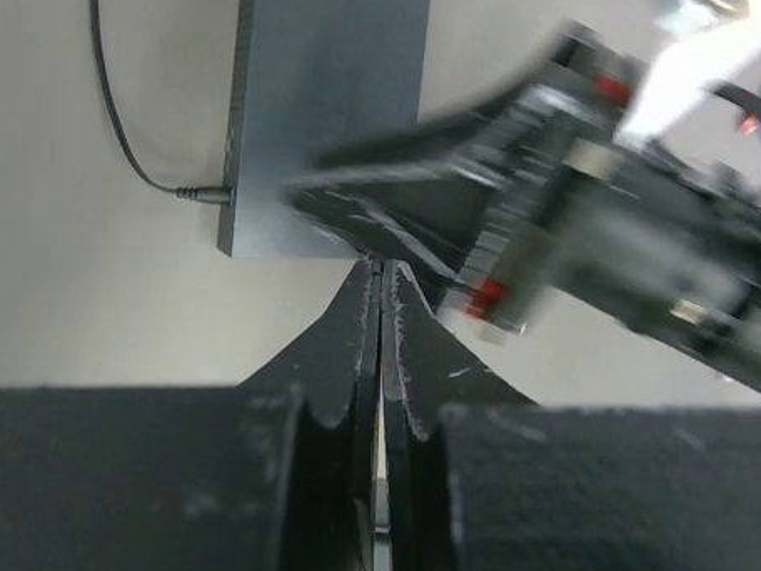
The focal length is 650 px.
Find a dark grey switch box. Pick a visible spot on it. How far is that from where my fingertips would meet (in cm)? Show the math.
Where the fingertips would meet: pixel (381, 277), depth ≈ 14.9 cm
Dark grey switch box: pixel (332, 20), depth ≈ 33.3 cm
Ahead = object depth - fingertip depth = 33.3 - 14.9 = 18.4 cm
Right of the fingertips ≈ -2.4 cm
Down from the fingertips ≈ -10.7 cm
Straight-line distance = √(ahead² + right² + down²) = √(18.4² + (-2.4)² + (-10.7)²) = 21.4 cm
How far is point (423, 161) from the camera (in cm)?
22.6
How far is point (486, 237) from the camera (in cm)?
21.8
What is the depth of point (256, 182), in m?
0.32
